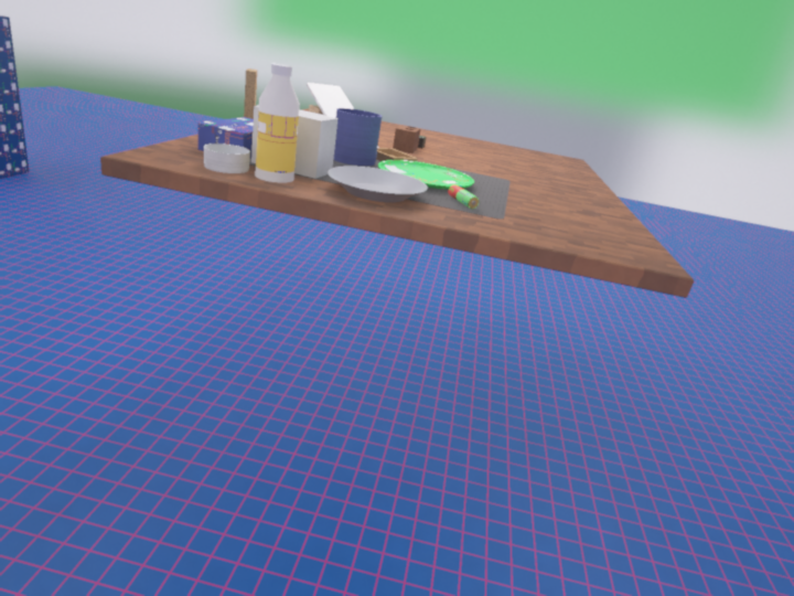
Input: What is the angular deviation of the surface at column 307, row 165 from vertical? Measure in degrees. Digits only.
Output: 0
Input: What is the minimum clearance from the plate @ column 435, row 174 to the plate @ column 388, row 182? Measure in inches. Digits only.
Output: 0.7
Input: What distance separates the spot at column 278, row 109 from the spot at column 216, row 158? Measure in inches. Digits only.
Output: 5.0
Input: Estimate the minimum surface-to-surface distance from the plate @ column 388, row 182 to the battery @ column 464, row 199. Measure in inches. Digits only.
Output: 2.2
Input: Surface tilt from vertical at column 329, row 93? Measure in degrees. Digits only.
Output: 64
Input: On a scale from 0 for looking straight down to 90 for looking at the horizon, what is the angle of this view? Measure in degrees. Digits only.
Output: 65
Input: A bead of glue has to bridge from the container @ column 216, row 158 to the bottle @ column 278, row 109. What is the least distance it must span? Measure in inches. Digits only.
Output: 0.6
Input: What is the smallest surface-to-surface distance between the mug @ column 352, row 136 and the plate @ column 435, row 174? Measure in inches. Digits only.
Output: 0.9
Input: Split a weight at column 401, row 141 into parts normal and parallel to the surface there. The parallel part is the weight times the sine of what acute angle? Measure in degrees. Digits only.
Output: 90
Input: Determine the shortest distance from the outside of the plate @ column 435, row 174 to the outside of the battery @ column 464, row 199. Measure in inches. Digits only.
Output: 0.7
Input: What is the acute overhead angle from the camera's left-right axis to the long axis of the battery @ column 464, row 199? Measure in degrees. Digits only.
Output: 68
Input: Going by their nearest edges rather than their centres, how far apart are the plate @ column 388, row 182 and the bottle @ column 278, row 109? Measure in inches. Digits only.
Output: 2.1
